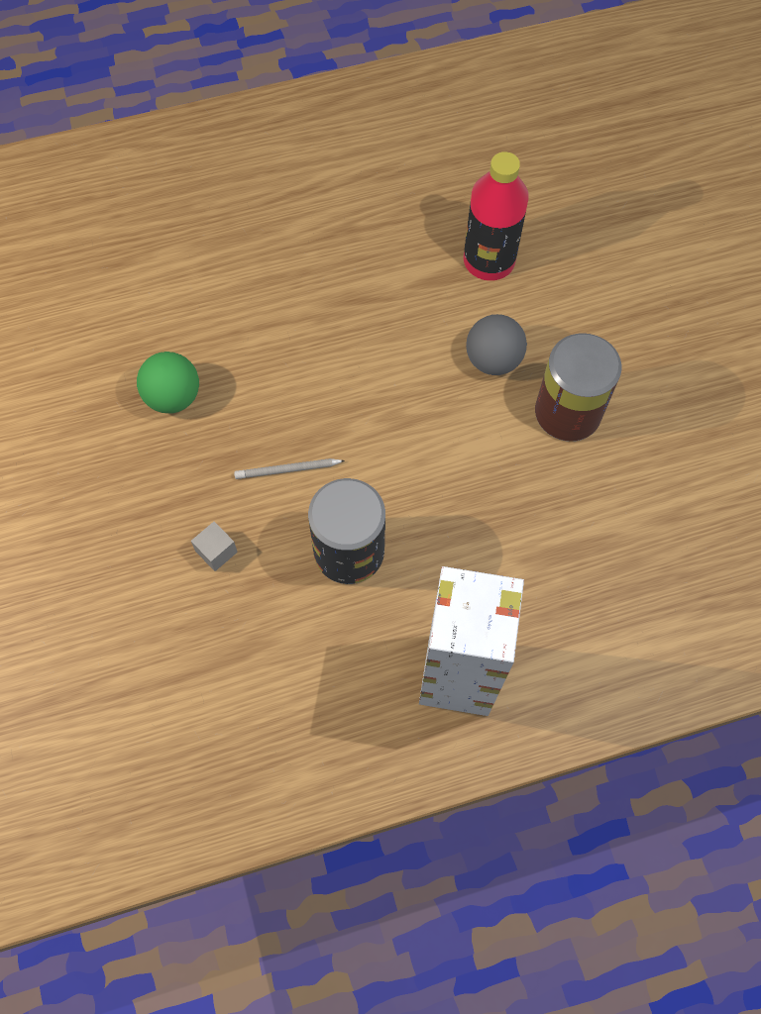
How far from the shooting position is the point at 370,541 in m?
1.02

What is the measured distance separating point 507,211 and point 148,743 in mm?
662

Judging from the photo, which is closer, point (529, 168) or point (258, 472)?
point (258, 472)

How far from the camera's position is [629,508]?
115.2 cm

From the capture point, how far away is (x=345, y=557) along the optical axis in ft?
3.41

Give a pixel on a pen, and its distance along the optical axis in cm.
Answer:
(286,468), 115.8 cm

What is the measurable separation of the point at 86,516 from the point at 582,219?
675 mm

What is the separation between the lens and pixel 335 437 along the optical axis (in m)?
1.18

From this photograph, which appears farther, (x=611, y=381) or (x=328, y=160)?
(x=328, y=160)

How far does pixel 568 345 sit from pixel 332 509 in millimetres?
299

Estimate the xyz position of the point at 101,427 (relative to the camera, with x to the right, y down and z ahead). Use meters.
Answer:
(-0.306, -0.088, 1.185)

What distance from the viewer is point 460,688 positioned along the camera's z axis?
98.1cm

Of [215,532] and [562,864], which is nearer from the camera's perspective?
[215,532]

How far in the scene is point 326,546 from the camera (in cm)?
102.4

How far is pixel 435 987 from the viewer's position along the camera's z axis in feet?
5.33

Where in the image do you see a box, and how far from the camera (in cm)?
(471, 640), 87.7 cm

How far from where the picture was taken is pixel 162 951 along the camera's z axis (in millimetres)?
1643

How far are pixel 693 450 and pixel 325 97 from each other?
0.64 m

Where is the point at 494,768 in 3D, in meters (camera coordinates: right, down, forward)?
(0.111, 0.254, 1.046)
